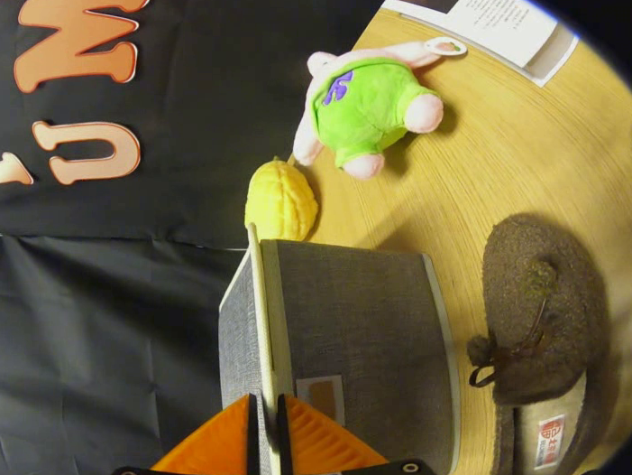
Question: Tell me the distance from the viewpoint to the storage box seen at 363,342.
Answer: 18.3 cm.

Question: So how far is the storage box seen at 363,342 from the surface at 243,433?
Answer: 11.1 cm

Question: Can you tell how far the surface at 215,455 is from the camera?
Answer: Approximately 7.0 cm.

Question: Which one is deeper in the image, the surface at 243,433 or the surface at 435,181?
Answer: Probably the surface at 435,181.

Question: Who is nearer to the camera, the surface at 179,263 or the surface at 149,382?
Answer: The surface at 149,382 is nearer the lens.

Question: How far is the surface at 97,427 from where the picture was taken?
Answer: It's 56.6 cm away.

Question: what depth is the surface at 456,122 at
Answer: It's roughly 26.1 cm from the lens.

